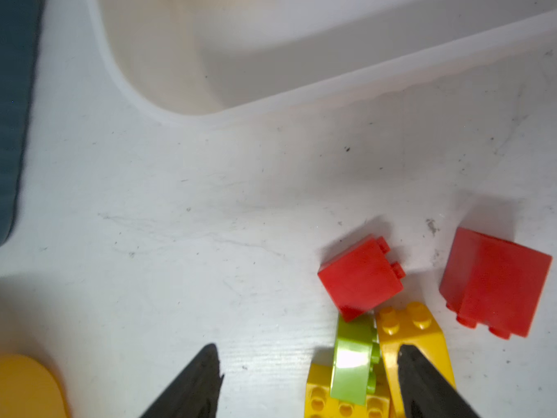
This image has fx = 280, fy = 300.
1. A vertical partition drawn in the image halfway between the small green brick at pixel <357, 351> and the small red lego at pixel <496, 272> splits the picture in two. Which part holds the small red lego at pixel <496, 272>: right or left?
Right
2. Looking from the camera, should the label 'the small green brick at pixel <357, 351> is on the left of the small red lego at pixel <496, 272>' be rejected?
No
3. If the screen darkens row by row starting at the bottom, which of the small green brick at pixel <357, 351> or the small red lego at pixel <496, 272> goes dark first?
The small green brick
